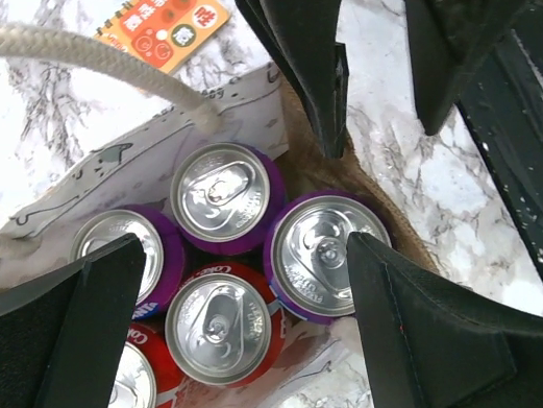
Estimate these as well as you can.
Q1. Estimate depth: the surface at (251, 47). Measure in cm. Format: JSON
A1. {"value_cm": 35.5}

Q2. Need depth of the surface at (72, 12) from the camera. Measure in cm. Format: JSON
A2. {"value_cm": 38.2}

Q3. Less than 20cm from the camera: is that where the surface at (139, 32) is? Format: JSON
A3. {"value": false}

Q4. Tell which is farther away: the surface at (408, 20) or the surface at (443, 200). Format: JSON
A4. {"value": "surface at (443, 200)"}

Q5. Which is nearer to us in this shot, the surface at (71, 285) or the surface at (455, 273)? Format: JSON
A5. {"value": "surface at (71, 285)"}

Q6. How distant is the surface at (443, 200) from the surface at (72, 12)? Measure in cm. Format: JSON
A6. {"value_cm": 37.8}

